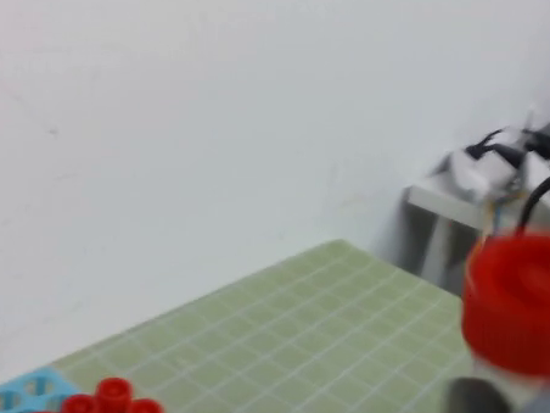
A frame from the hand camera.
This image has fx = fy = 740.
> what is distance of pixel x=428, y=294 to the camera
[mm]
Roughly 1040 mm.
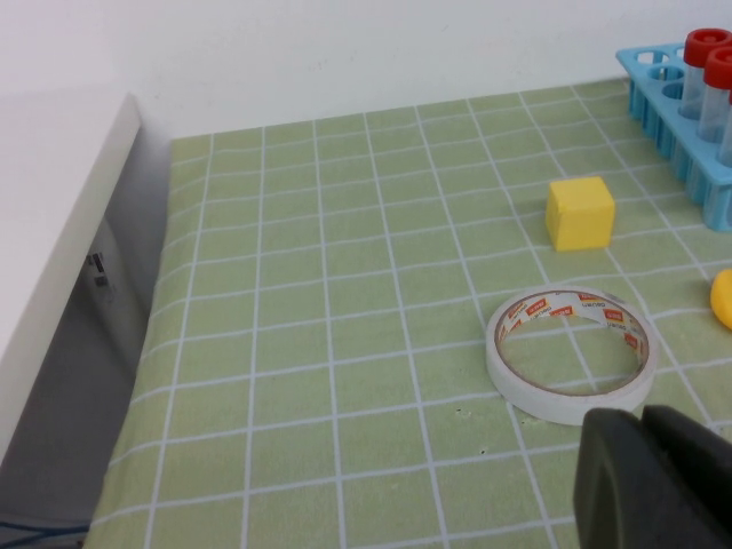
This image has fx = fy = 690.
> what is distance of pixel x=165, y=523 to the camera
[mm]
Roughly 382 mm.
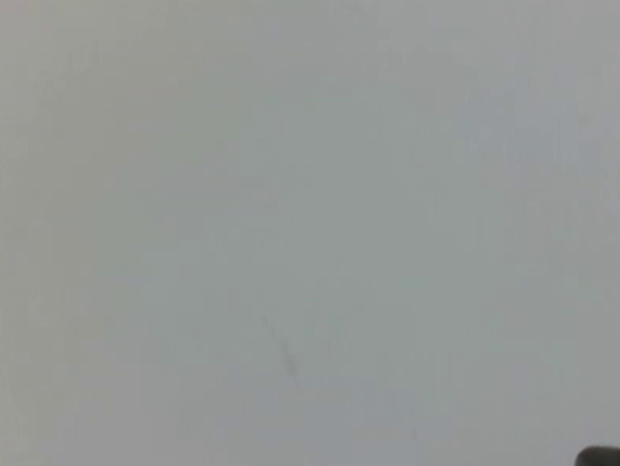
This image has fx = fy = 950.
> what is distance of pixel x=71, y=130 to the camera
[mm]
Roughly 308 mm.
